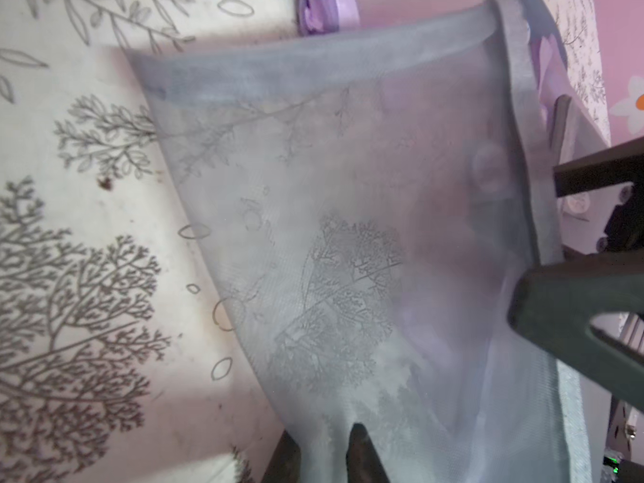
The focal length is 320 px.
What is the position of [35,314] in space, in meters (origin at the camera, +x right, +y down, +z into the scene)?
(-0.057, 0.014, 0.065)

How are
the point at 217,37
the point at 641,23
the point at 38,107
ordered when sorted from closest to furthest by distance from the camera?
1. the point at 38,107
2. the point at 217,37
3. the point at 641,23

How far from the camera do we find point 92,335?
0.069m

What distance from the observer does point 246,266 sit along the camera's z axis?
3.48 inches

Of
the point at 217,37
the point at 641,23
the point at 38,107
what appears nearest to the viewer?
the point at 38,107

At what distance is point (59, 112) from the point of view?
7.0 cm

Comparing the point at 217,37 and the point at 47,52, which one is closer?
the point at 47,52

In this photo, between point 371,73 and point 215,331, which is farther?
point 371,73

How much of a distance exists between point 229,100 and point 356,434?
9.1cm

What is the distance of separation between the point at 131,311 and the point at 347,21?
99mm

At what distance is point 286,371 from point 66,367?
0.051 m

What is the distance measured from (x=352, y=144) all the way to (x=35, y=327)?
0.293ft

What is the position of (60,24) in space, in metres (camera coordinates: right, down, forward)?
(-0.055, -0.043, 0.071)

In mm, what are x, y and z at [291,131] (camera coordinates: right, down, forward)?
(-9, -30, 96)

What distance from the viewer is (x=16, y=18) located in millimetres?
67

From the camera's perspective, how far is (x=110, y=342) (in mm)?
71

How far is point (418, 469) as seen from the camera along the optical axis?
0.115m

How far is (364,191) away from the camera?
0.106 metres

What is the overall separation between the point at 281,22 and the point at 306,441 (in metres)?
0.119

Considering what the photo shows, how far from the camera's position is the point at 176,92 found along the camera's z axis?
8.2cm

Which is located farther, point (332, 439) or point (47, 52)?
point (332, 439)

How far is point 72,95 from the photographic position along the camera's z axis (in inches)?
2.80

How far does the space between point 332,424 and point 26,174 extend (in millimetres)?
97
